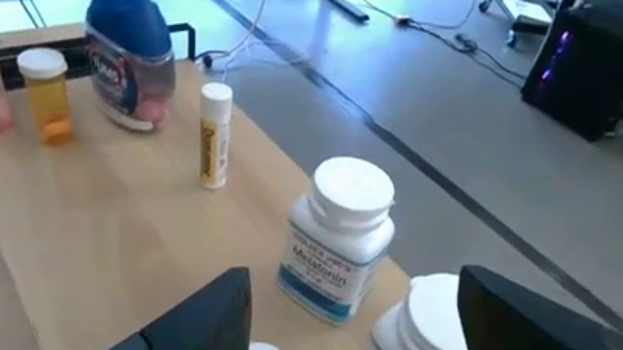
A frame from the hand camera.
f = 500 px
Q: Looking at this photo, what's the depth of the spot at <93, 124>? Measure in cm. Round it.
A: 37
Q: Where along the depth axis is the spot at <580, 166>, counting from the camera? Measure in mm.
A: 2281
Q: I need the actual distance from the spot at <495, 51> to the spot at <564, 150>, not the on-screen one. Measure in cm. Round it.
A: 97
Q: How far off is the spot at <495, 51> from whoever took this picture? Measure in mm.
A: 3085
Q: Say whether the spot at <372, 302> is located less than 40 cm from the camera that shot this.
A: Yes
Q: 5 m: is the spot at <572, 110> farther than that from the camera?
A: No
